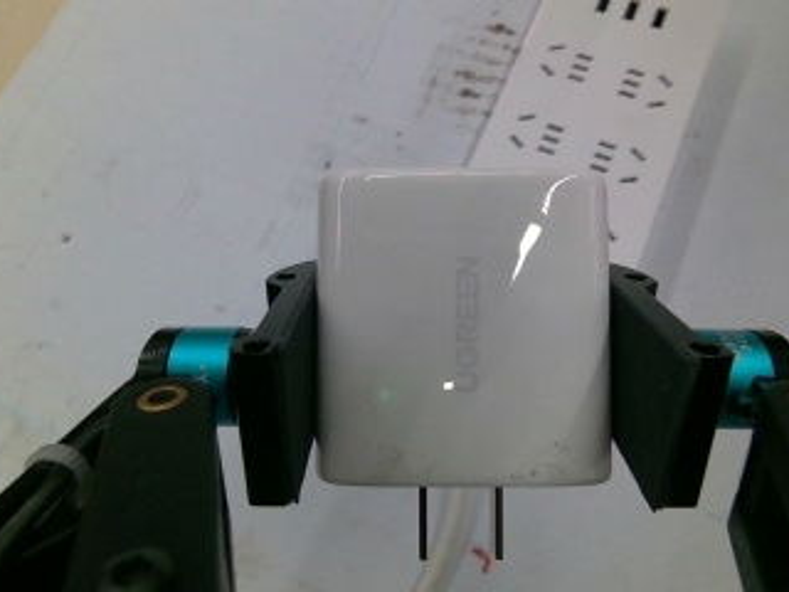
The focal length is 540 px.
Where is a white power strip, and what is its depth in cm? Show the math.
Position in the image: (597, 99)
Edge pixels: (514, 70), (682, 136)
Span in pixels = √((682 − 514)² + (136 − 70)²) = 180 px
True span ≈ 8.5 cm
Depth = focal length × true span / span in pixels = 540 × 8.5 / 180 = 25.5 cm
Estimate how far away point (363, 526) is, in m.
0.235
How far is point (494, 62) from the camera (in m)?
0.299
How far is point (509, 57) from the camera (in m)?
0.299
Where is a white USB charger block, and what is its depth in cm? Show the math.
Position in the image: (462, 284)
Edge pixels: (463, 171), (463, 484)
Span in pixels = 484 − 171 = 313 px
True span ≈ 5.5 cm
Depth = focal length × true span / span in pixels = 540 × 5.5 / 313 = 9.5 cm
